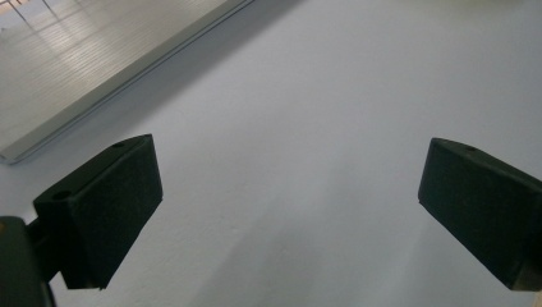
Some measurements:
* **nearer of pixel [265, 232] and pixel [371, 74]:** pixel [265, 232]
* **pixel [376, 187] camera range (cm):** 15.4
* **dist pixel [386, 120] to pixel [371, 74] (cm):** 4.4
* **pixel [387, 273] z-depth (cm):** 12.9
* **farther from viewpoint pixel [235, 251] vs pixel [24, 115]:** pixel [24, 115]
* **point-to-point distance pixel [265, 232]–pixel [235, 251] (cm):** 1.8
